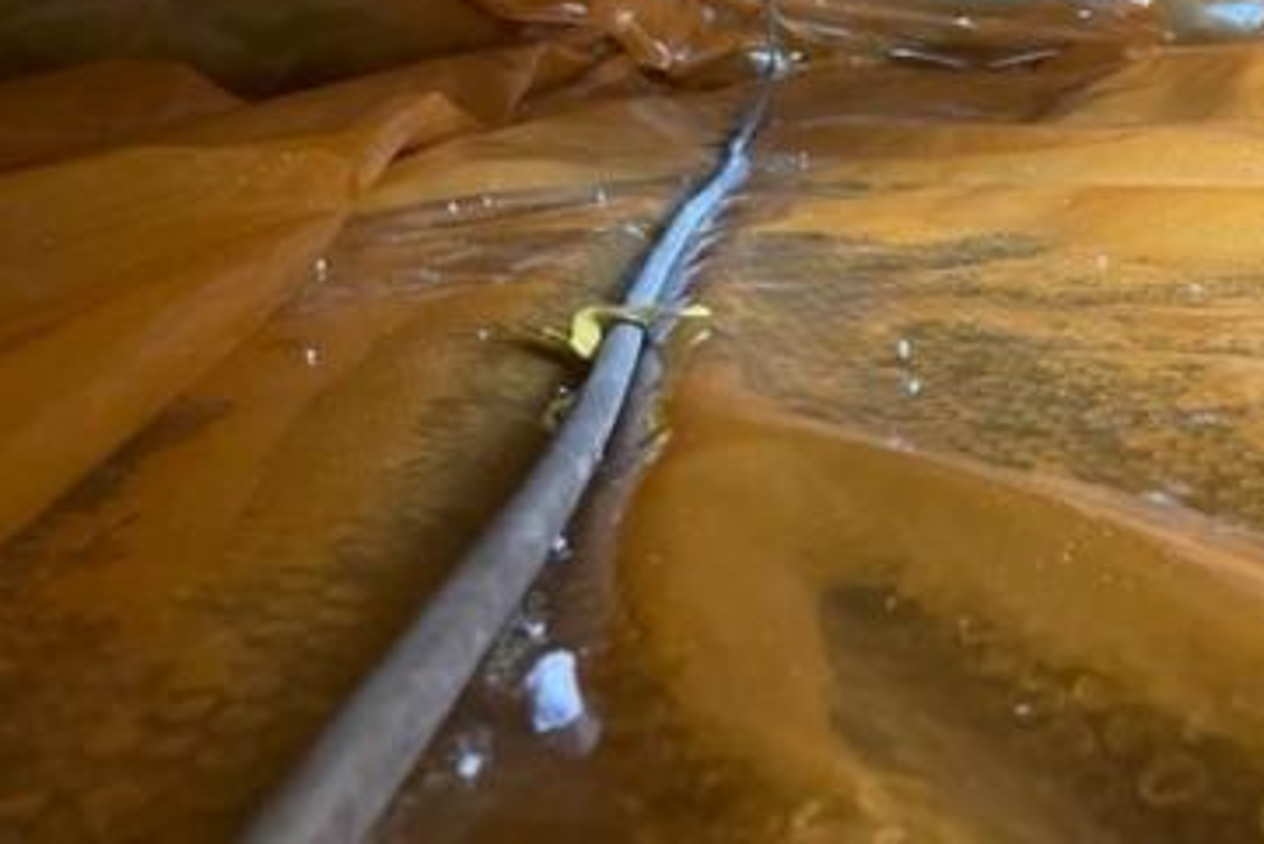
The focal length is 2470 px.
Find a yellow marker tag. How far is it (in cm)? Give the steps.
Pixel: (607, 316)
Edges: (547, 337), (705, 306)
Size in the image = √((705 − 547)² + (337 − 306)²) = 161 px
Physical size ≈ 6.0 cm
Distance = focal length × physical size / size in the image = 2470 × 6.0 / 161 = 92.0 cm
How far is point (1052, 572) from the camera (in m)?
0.708
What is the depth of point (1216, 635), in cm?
67.1
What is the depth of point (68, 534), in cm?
75.6
